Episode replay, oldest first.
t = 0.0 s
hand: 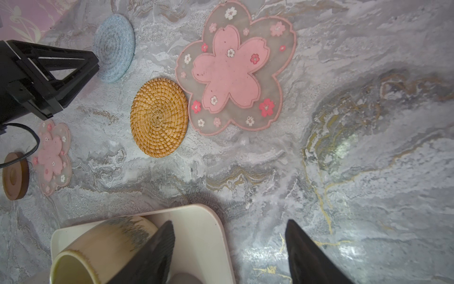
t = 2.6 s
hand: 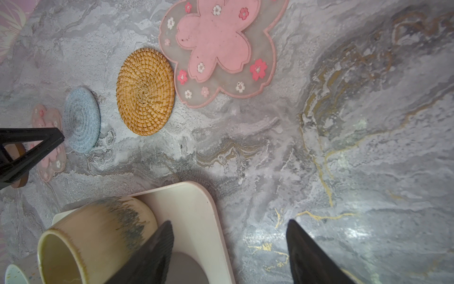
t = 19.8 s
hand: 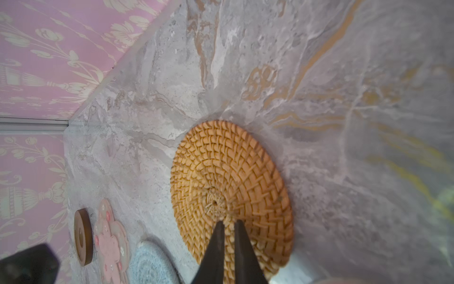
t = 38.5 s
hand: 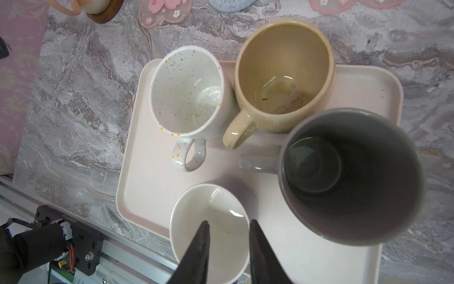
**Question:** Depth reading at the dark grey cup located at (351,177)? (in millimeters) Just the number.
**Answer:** 172

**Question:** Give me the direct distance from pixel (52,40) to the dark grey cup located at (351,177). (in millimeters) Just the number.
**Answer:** 693

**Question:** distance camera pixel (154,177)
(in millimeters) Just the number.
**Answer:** 279

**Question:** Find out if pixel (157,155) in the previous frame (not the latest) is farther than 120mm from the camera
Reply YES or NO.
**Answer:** YES

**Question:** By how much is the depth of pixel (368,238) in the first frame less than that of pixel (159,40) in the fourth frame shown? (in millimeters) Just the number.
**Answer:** 162

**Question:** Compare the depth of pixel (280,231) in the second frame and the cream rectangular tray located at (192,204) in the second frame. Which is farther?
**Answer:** cream rectangular tray located at (192,204) in the second frame

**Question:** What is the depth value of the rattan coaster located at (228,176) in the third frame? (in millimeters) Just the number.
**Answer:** 105

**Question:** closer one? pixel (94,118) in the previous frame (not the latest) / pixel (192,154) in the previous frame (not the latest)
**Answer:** pixel (192,154) in the previous frame (not the latest)

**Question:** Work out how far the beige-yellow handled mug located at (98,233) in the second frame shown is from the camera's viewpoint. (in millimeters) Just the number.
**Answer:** 150

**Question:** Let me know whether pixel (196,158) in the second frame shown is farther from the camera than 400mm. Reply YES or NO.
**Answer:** NO

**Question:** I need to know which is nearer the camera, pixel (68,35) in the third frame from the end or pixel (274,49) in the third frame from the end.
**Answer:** pixel (274,49) in the third frame from the end

